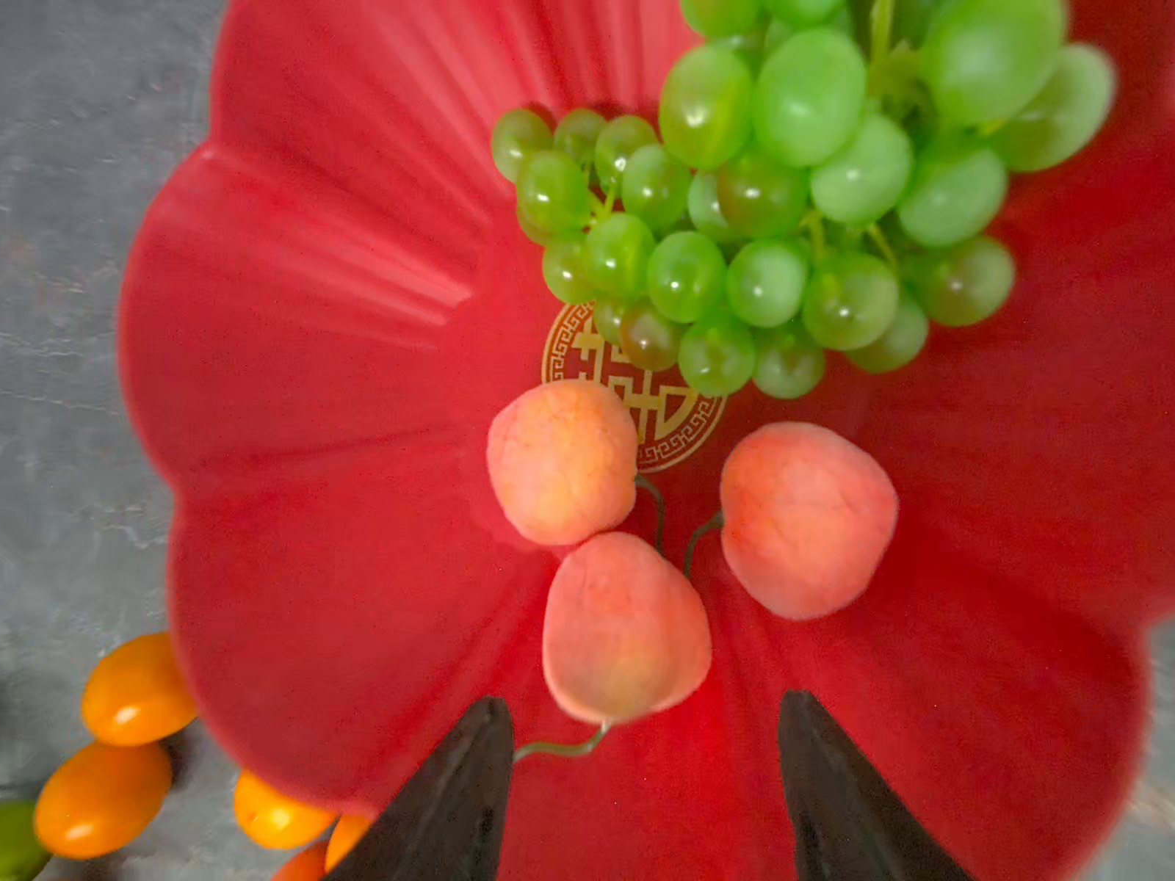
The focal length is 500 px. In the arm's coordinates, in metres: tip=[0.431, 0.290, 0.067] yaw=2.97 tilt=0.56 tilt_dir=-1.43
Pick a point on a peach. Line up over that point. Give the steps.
Peach: pixel (807, 490)
Spot straight below the gripper: (657, 690)
Offset right in the picture ~ 0.032 m
Offset up in the picture ~ 0.041 m
Picture right, in the arm's axes = (cos(yaw), sin(yaw)) = (cos(2.97), sin(2.97)) = (-0.985, 0.171)
Picture up, in the arm's axes = (-sin(yaw), cos(yaw)) = (-0.171, -0.985)
Move = offset right * picture right + offset up * picture up = 0.032 * (-0.985, 0.171) + 0.041 * (-0.171, -0.985) = (-0.039, -0.035) m
Target = tip + move = (0.431, 0.290) + (-0.039, -0.035) = (0.392, 0.255) m
Distance to move = sqrt((-0.039)**2 + (-0.035)**2) = 0.052 m
Lined up already (within 0.02 m)? 0.052 >= 0.02, so no
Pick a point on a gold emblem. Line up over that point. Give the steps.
Gold emblem: pixel (675, 417)
Spot straight below the gripper: (657, 690)
Offset right in the picture ~ -0.001 m
Offset up in the picture ~ 0.060 m
Picture right, in the arm's axes = (cos(yaw), sin(yaw)) = (cos(2.97), sin(2.97)) = (-0.985, 0.171)
Picture up, in the arm's axes = (-sin(yaw), cos(yaw)) = (-0.171, -0.985)
Move = offset right * picture right + offset up * picture up = -0.001 * (-0.985, 0.171) + 0.060 * (-0.171, -0.985) = (-0.009, -0.059) m
Target = tip + move = (0.431, 0.290) + (-0.009, -0.059) = (0.422, 0.231) m
Distance to move = sqrt((-0.009)**2 + (-0.059)**2) = 0.060 m
Lined up already (within 0.02 m)? 0.060 >= 0.02, so no
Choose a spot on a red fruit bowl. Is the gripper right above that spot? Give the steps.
Red fruit bowl: pixel (1096, 438)
Spot straight below the gripper: (657, 690)
Offset right in the picture ~ 0.090 m
Offset up in the picture ~ 0.051 m
Picture right, in the arm's axes = (cos(yaw), sin(yaw)) = (cos(2.97), sin(2.97)) = (-0.985, 0.171)
Picture up, in the arm's axes = (-sin(yaw), cos(yaw)) = (-0.171, -0.985)
Move = offset right * picture right + offset up * picture up = 0.090 * (-0.985, 0.171) + 0.051 * (-0.171, -0.985) = (-0.097, -0.035) m
Target = tip + move = (0.431, 0.290) + (-0.097, -0.035) = (0.334, 0.255) m
Distance to move = sqrt((-0.097)**2 + (-0.035)**2) = 0.103 m
Lined up (within 0.02 m)? 0.103 >= 0.02, so no
